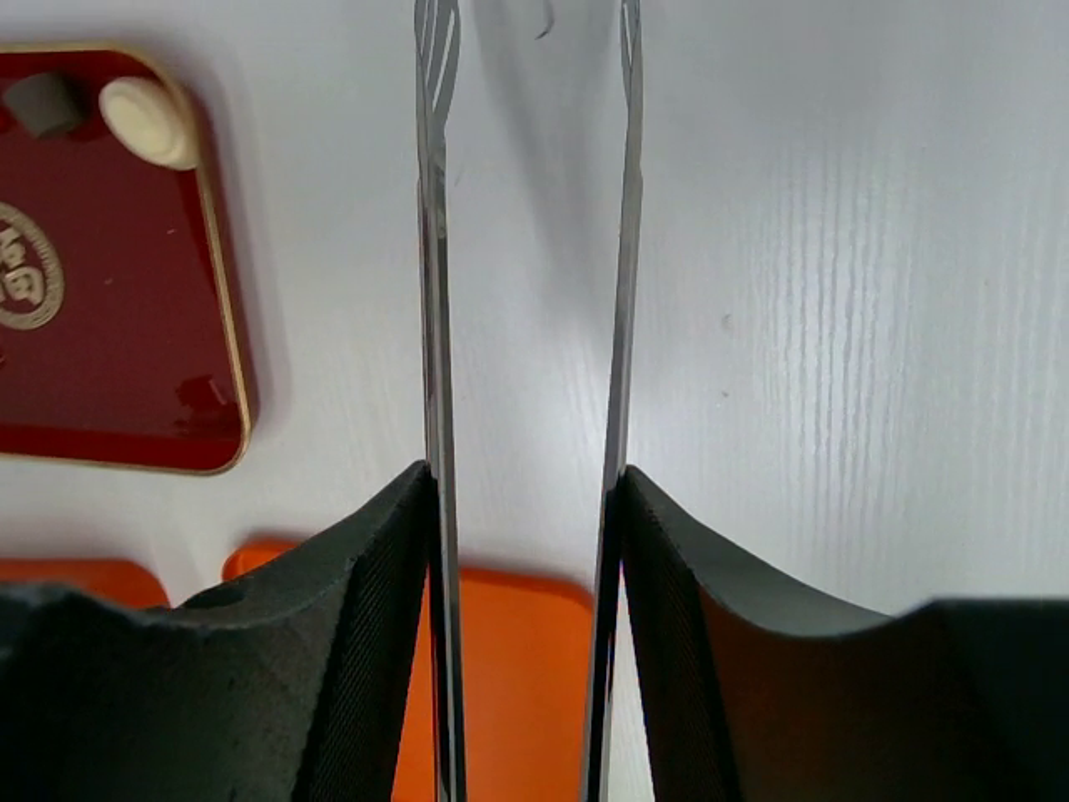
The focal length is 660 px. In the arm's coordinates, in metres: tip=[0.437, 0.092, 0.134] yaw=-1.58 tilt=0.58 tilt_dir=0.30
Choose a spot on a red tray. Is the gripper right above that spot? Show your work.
Red tray: at (124, 371)
Where the gripper would land: (586, 358)
Error right in the picture: about -0.209 m
Error up in the picture: about -0.018 m
Picture right, in the arm's axes = (cos(yaw), sin(yaw)) = (cos(-1.58), sin(-1.58)) = (-0.009, -1.000)
Picture up, in the arm's axes = (-sin(yaw), cos(yaw)) = (1.000, -0.009)
Move = error right * picture right + error up * picture up = -0.209 * (-0.009, -1.000) + (-0.018) * (1.000, -0.009) = (-0.016, 0.209) m
Goal = tip + move = (0.437, 0.092) + (-0.016, 0.209) = (0.421, 0.301) m
Distance to move = sqrt((-0.016)^2 + 0.209^2) = 0.210 m
Lined up (within 0.02 m)? 0.210 >= 0.02, so no
